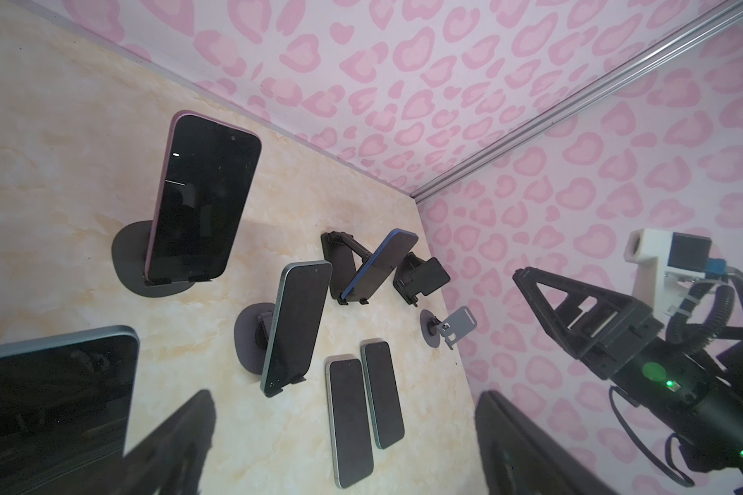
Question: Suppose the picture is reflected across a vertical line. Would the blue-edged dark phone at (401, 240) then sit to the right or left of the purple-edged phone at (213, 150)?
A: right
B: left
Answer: B

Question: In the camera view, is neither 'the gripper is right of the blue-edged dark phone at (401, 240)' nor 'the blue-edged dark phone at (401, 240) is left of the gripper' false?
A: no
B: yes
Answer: A

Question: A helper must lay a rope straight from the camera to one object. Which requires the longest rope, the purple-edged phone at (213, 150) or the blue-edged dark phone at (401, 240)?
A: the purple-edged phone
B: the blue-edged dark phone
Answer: B

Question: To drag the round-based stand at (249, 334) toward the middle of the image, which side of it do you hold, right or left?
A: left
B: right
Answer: B

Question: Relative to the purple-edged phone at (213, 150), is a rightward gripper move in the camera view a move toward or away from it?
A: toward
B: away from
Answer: B

